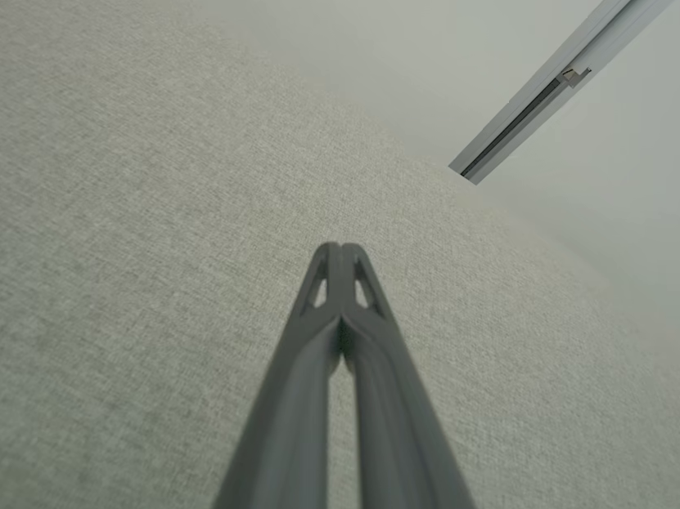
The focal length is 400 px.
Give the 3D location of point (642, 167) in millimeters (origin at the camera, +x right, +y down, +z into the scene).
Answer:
(516, -149, 647)

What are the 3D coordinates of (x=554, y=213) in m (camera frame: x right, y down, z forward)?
(0.408, -0.079, 0.741)

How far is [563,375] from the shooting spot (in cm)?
26.0

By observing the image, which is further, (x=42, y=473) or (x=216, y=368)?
(x=216, y=368)

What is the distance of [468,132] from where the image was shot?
67.2 cm

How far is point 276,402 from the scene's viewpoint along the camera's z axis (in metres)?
0.063

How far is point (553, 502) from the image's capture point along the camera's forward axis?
0.640ft

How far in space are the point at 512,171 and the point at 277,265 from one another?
2.092 feet

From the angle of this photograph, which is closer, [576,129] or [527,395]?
[527,395]

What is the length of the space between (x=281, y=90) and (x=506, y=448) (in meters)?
0.285

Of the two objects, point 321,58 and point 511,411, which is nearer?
point 511,411

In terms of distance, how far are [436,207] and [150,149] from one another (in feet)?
0.693

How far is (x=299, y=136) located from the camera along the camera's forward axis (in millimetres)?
279

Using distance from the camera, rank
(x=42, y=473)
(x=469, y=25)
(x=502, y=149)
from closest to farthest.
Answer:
1. (x=42, y=473)
2. (x=469, y=25)
3. (x=502, y=149)

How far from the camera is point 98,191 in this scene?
0.172 meters

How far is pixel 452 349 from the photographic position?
0.220 m

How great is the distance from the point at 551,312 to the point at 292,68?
29.9cm

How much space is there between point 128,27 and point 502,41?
524mm

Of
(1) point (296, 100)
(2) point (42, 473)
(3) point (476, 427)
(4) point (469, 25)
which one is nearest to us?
(2) point (42, 473)

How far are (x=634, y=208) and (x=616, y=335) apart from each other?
484mm

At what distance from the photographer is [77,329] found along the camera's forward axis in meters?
0.138

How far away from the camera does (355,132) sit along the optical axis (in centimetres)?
33.2

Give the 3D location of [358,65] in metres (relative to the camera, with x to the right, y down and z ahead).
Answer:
(0.030, -0.311, 0.634)
